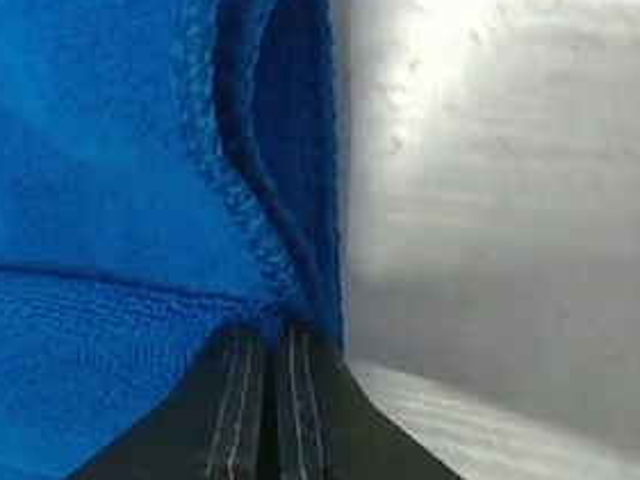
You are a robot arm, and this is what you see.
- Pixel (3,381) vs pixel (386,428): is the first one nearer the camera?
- nope
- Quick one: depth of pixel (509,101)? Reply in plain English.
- 12.2 cm from the camera.
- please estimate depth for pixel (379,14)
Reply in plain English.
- About 12.4 cm from the camera.
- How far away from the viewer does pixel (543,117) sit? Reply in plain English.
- Looks like 12.1 cm.
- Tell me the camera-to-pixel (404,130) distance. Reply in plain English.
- About 13.1 cm from the camera.
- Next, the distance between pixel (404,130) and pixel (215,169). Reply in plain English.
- Approximately 2.8 cm.
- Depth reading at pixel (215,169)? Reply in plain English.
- Depth: 12.6 cm.
